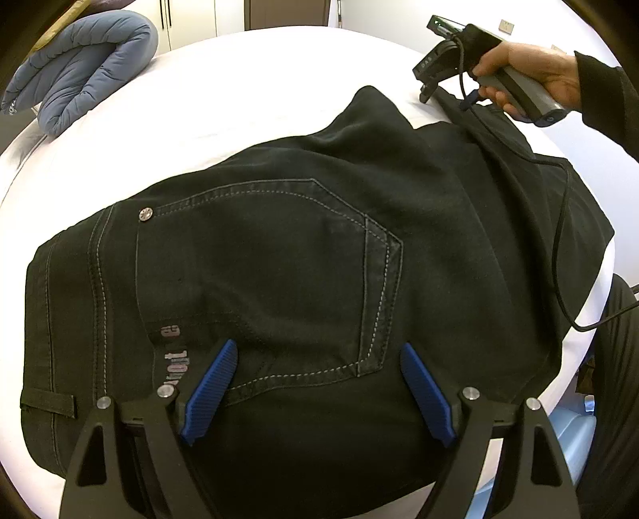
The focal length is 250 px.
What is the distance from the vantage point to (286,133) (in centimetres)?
22.9

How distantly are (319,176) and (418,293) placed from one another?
0.087 m

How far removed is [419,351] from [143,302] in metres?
0.137

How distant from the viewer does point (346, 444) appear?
0.089 metres

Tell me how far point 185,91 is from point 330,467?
0.547 metres

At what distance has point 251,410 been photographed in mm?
96

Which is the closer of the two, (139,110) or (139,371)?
(139,371)

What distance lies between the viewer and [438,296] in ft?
0.389

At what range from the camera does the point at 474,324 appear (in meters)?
0.114

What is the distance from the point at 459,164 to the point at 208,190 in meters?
0.201

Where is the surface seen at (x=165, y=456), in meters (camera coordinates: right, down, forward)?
(-0.037, 0.044, 0.038)

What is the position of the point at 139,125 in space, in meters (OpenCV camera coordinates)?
(-0.281, -0.235, 0.255)

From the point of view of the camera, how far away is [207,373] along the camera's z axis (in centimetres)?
7.7

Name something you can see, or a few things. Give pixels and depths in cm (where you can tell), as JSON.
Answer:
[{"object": "white bed", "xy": [239, 88], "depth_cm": 30.5}, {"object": "black cable", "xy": [555, 255]}, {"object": "folded blue-grey quilt", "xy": [80, 64]}, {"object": "stitched back pocket", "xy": [271, 287], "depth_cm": 11.5}]

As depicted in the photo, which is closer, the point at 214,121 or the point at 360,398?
the point at 360,398

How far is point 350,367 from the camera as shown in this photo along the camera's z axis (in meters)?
0.107

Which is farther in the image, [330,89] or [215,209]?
[330,89]

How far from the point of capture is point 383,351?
11.0 cm
